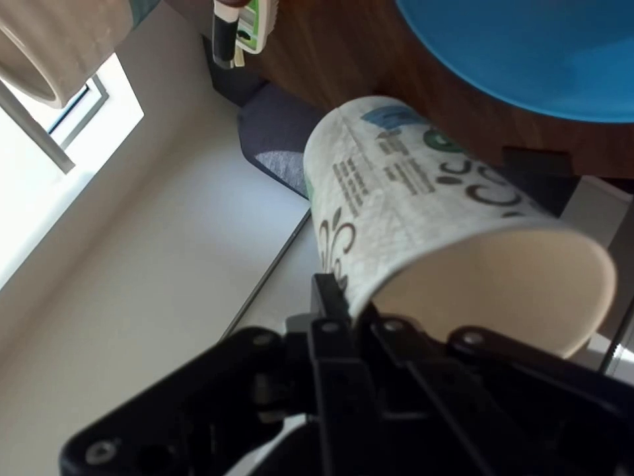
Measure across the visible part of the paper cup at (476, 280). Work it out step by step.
Physical size ≈ 12.2 cm
Edges: (304, 156), (574, 351)
Size in pixels = sqrt((574 - 304)^2 + (351 - 156)^2) = 333 px
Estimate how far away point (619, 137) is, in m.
0.319
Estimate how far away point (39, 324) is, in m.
1.461
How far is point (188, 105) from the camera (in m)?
1.556
